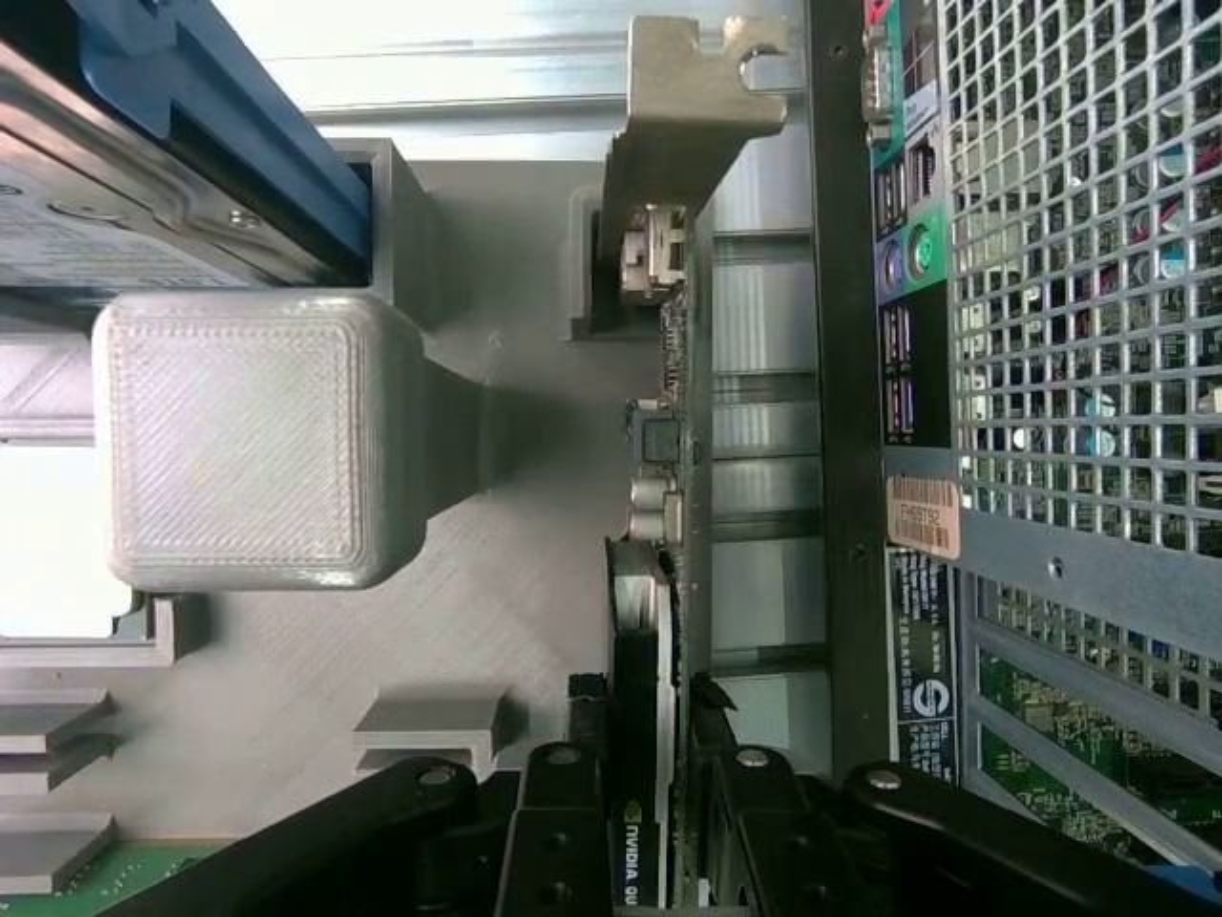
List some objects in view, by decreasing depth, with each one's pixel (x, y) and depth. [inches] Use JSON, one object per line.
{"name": "green circuit board", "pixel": [1186, 793], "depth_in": 8.1}
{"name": "green circuit board", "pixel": [121, 872], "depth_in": 7.9}
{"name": "gray plastic block", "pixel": [39, 854], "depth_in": 7.7}
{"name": "gray plastic block", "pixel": [470, 728], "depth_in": 7.5}
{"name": "blue metal hard drive", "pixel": [142, 142], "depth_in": 3.6}

